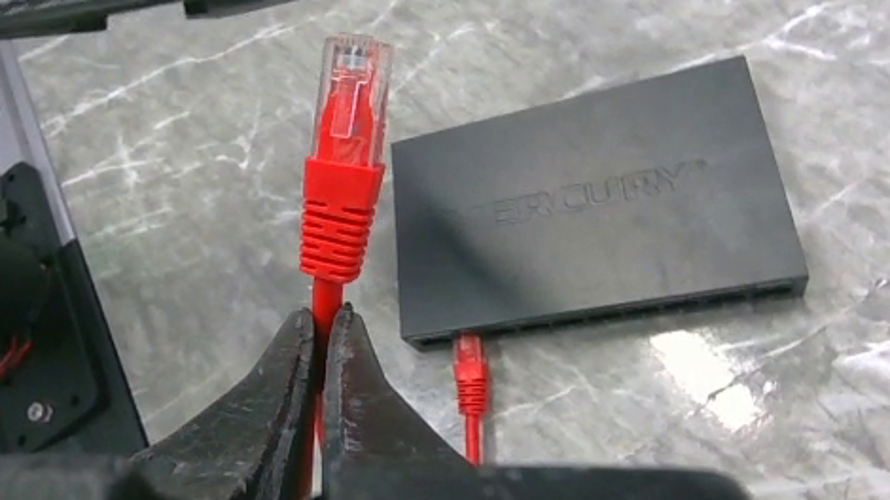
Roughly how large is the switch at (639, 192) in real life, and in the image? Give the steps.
Physical span: about 15.8 cm
Edges: (396, 224), (779, 174)
Span in pixels = sqrt((779 - 396)^2 + (224 - 174)^2) = 386 px
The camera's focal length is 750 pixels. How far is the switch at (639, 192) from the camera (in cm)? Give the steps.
Depth = focal length * physical span / span in pixels = 750 * 15.8 / 386 = 30.7 cm
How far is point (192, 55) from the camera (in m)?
0.490
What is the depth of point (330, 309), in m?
0.140
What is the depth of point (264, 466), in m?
0.076
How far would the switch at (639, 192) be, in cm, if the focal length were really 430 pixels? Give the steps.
Depth = focal length * physical span / span in pixels = 430 * 15.8 / 386 = 17.6 cm
